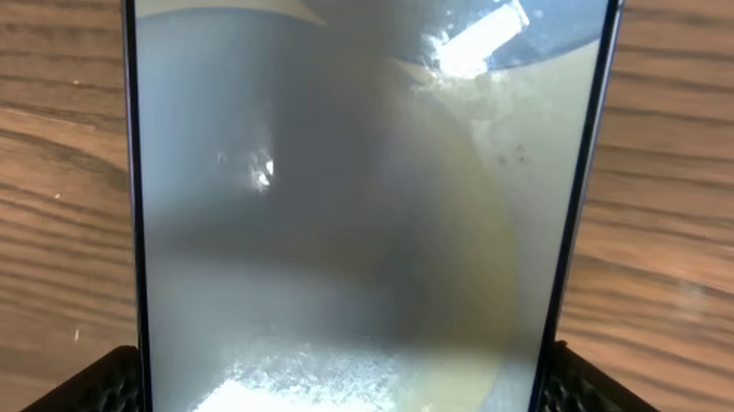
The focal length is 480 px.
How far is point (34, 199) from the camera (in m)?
0.127
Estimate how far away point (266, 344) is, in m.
0.087
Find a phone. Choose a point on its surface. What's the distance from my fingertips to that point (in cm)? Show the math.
Where the fingertips would meet: pixel (322, 374), depth ~ 9.5 cm
Phone: pixel (367, 71), depth ~ 7.4 cm
Ahead = object depth - fingertip depth = 7.4 - 9.5 = -2.1 cm
Right of the fingertips ~ 0.7 cm
Down from the fingertips ~ -5.4 cm
Straight-line distance = sqrt(ahead**2 + right**2 + down**2) = sqrt((-2.1)**2 + 0.7**2 + (-5.4)**2) = 5.8 cm
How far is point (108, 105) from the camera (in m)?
0.118
